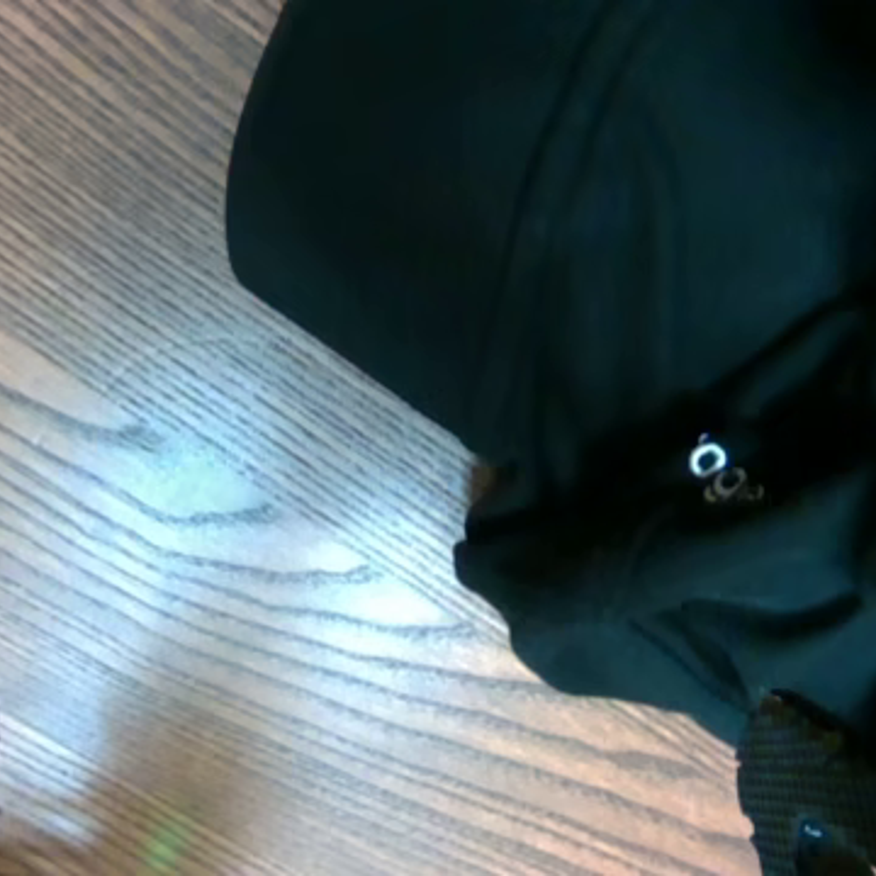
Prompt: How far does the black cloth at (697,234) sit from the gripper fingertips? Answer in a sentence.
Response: Distance is 4.3 inches.

